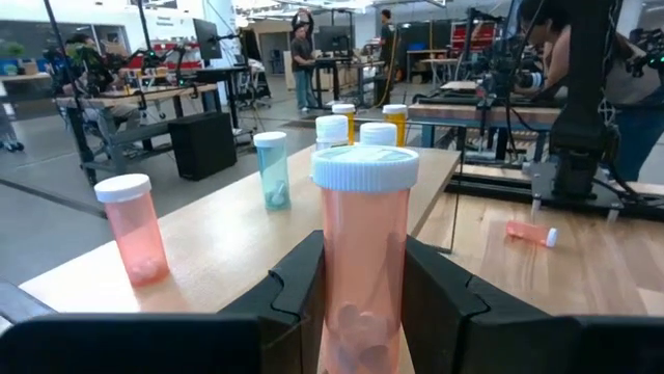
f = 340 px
1. Report the depth value at the pink bottle at (x=365, y=264). Use a full sentence.
Seen from the camera, the pink bottle at (x=365, y=264) lies at a depth of 0.08 m.
2. Tell me if the surface at (x=515, y=62) is farther away than the surface at (x=587, y=267). Return a boolean.
true
3. Find the depth of the surface at (x=84, y=210). Use a full sentence.
Relative to the camera, the surface at (x=84, y=210) sits at a depth of 2.58 m.
4. Range to the surface at (x=163, y=170)? Use a full sentence.
The depth at the surface at (x=163, y=170) is 3.38 m.
5. Kindly provide the distance between the surface at (x=587, y=267) and the pink bottle at (x=365, y=264). Use a full sentence.
In the real scene, the surface at (x=587, y=267) and the pink bottle at (x=365, y=264) are separated by 0.47 m, point to point.
6. The surface at (x=146, y=112) further away than the surface at (x=516, y=235)? Return a boolean.
true
